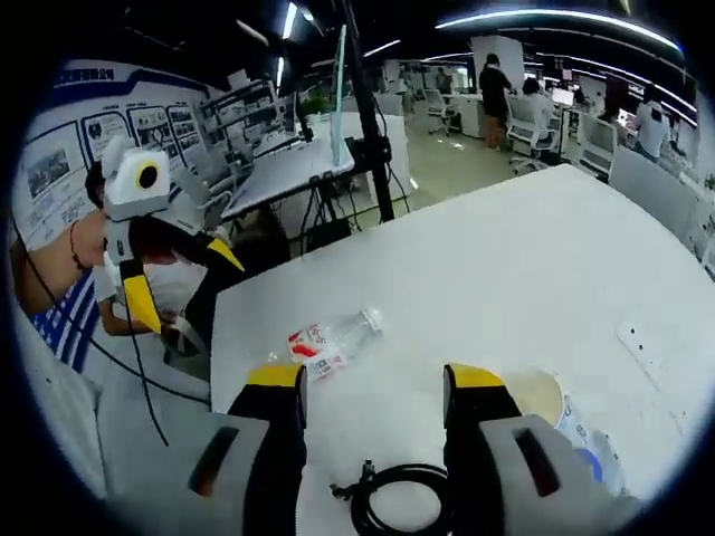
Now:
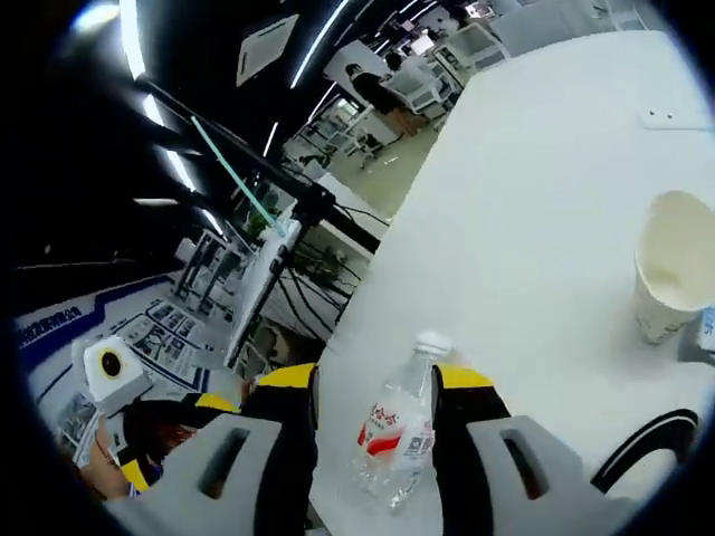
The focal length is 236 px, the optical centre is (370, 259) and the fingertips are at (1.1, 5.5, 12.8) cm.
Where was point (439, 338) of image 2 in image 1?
[378, 316]
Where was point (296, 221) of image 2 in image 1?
[352, 159]
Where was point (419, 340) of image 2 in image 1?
[366, 308]
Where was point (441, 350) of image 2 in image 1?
[375, 325]
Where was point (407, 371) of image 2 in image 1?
[347, 320]
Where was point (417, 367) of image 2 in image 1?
[352, 322]
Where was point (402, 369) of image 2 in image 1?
[345, 316]
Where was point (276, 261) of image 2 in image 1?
[316, 178]
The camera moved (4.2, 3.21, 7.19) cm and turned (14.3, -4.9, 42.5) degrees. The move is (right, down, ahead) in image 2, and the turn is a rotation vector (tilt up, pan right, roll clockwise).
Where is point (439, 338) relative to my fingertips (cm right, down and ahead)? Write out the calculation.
In image 1: (378, 316)
Lens distortion: too large to triangulate
Estimated depth: about 18.0 cm
Right of the camera: about 5.6 cm
Down from the camera: about 6.4 cm
From the fingertips = (right, down, depth) - fingertips = (5.6, 6.4, 18.0) - (1.1, 5.5, 12.8) = (4.5, 0.9, 5.2) cm
Is that point where the fingertips would close? no
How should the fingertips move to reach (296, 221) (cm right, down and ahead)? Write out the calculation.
In image 1: (352, 159)
Lens distortion: small
With the camera's turn undone = (352, 159) rotated by (-14.3, 4.9, -42.5) degrees = (333, 247)
Parallax in x = 333 - 296 = 37 px
Pixels from centre = 333 - 370 = -37 px
Depth = (focal length * move right - pixels from centre * move ahead) / parallax = (236 * 4.2 - (-37) * 7.19) / 37 = (991.2 - (-266.03)) / 37 = 1257.23 / 37 = 34.0 cm
Right of the camera: about -11.1 cm
Down from the camera: about -5.8 cm
From the fingertips = (right, down, depth) - fingertips = (-11.1, -5.8, 34.0) - (1.1, 5.5, 12.8) = (-12.2, -11.3, 21.2) cm
Is that point where the fingertips would close? no
